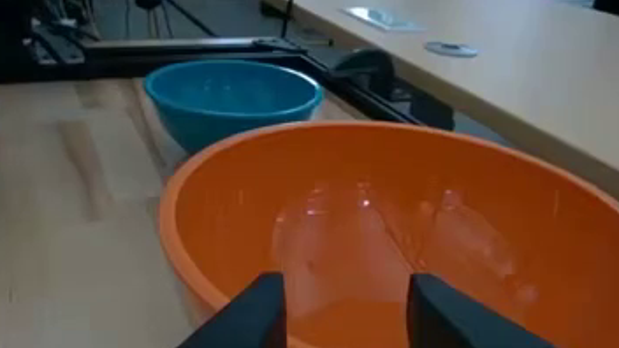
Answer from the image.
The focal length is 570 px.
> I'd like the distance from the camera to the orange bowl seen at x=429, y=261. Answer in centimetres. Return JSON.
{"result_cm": 33.0}
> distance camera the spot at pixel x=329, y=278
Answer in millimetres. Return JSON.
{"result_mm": 323}
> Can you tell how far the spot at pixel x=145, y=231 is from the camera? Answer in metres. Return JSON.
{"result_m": 0.379}
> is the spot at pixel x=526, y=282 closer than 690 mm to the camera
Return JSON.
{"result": true}
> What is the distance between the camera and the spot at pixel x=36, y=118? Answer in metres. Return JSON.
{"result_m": 0.534}
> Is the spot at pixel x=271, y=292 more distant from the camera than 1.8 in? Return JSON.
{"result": true}
